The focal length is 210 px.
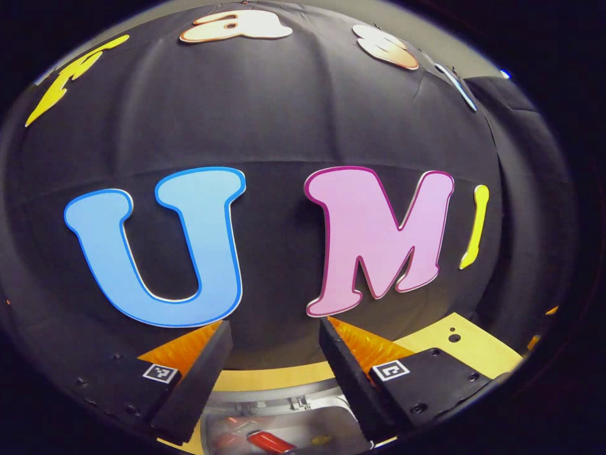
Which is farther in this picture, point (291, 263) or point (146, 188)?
point (291, 263)

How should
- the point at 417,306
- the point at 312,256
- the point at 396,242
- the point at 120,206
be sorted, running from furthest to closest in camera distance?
the point at 417,306
the point at 396,242
the point at 312,256
the point at 120,206

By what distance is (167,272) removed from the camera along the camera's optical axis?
26.1 cm

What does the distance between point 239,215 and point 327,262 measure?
0.173 meters

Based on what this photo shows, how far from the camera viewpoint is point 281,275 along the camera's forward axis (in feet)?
1.081

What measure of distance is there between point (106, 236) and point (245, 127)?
29.6cm

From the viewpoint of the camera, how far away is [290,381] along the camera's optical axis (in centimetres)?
44.4

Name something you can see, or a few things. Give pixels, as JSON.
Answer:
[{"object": "red pop can", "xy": [270, 441]}]

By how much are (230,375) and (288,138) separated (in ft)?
2.270

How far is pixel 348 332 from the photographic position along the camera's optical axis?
0.120m

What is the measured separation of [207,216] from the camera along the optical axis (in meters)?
0.262

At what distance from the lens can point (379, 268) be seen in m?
0.382

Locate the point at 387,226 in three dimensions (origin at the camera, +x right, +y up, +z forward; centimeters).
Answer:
(16.2, 0.3, 36.0)

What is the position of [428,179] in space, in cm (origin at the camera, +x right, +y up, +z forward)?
(27.3, 11.6, 36.4)

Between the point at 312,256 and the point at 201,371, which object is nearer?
the point at 201,371

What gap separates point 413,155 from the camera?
1.131 feet

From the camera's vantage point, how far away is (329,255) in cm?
34.2

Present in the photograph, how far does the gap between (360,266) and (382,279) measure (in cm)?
7.6
